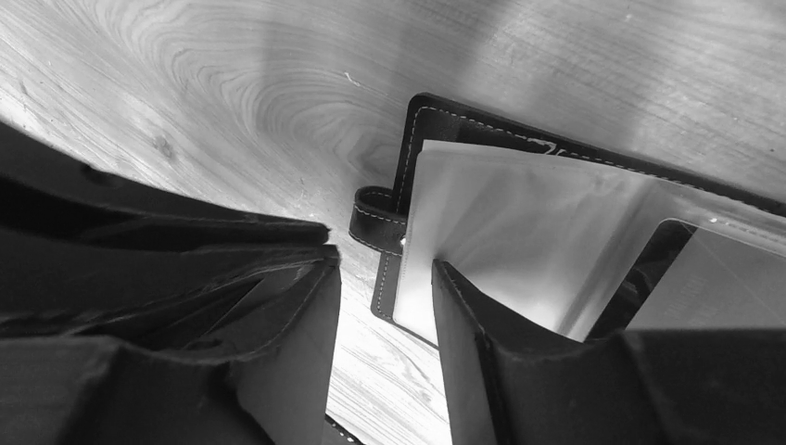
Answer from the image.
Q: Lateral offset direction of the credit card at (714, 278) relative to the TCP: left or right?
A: right
